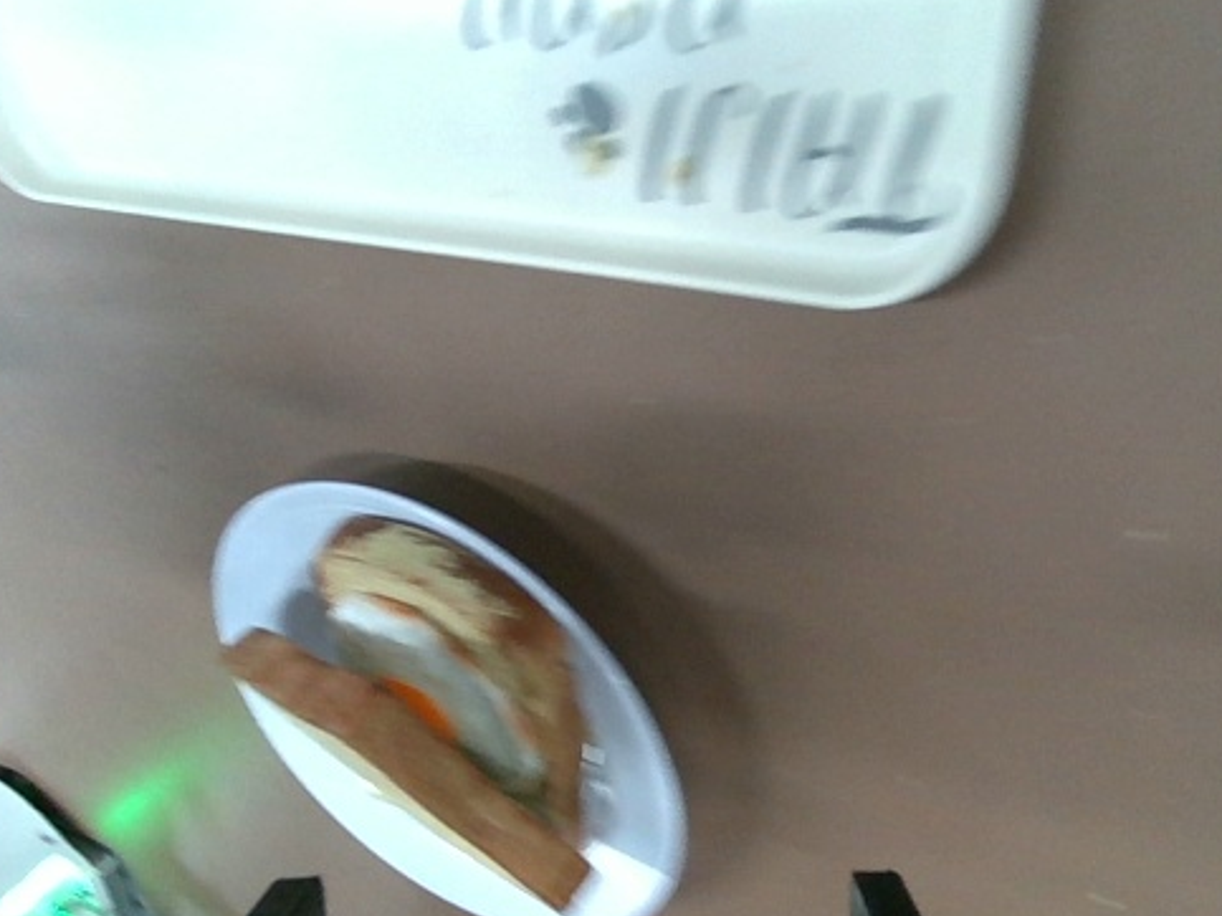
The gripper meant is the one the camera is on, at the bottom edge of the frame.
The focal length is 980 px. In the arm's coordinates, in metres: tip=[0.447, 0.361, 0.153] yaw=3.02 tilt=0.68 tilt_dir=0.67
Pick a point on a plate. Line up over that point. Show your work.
Plate: pixel (755, 112)
Where the gripper would land: (878, 488)
Offset right in the picture ≈ -0.041 m
Offset up in the picture ≈ 0.097 m
Picture right, in the arm's axes = (cos(yaw), sin(yaw)) = (cos(3.02), sin(3.02)) = (-0.993, 0.121)
Picture up, in the arm's axes = (-sin(yaw), cos(yaw)) = (-0.121, -0.993)
Move = offset right × picture right + offset up × picture up = -0.041 × (-0.993, 0.121) + 0.097 × (-0.121, -0.993) = (0.029, -0.101) m
Goal = tip + move = (0.447, 0.361) + (0.029, -0.101) = (0.476, 0.260) m
Distance to move = √(0.029² + (-0.101)²) = 0.105 m
Lined up before moving (within 0.02 m)? 0.105 ≥ 0.02, so no
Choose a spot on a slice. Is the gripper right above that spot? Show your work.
Slice: pixel (337, 707)
Where the gripper would land: (878, 488)
Offset right in the picture ≈ -0.150 m
Offset up in the picture ≈ -0.085 m
Picture right, in the arm's axes = (cos(yaw), sin(yaw)) = (cos(3.02), sin(3.02)) = (-0.993, 0.121)
Picture up, in the arm's axes = (-sin(yaw), cos(yaw)) = (-0.121, -0.993)
Move = offset right × picture right + offset up × picture up = -0.150 × (-0.993, 0.121) + (-0.085) × (-0.121, -0.993) = (0.159, 0.066) m
Goal = tip + move = (0.447, 0.361) + (0.159, 0.066) = (0.606, 0.427) m
Distance to move = √(0.159² + 0.066²) = 0.172 m
Lined up (within 0.02 m)? 0.172 ≥ 0.02, so no
